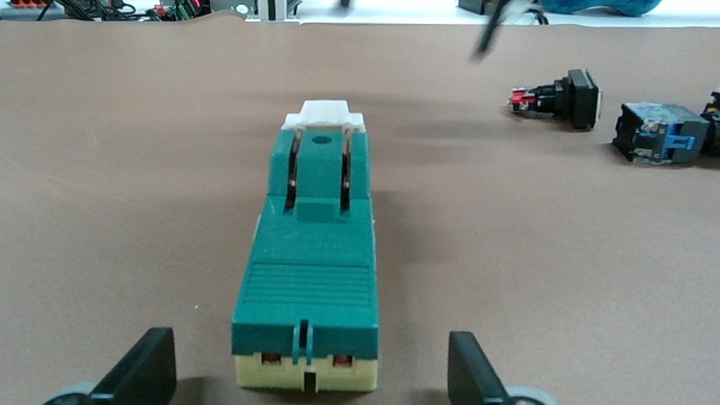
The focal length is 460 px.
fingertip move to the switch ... 1 mm left; 36 mm up; 5 mm back
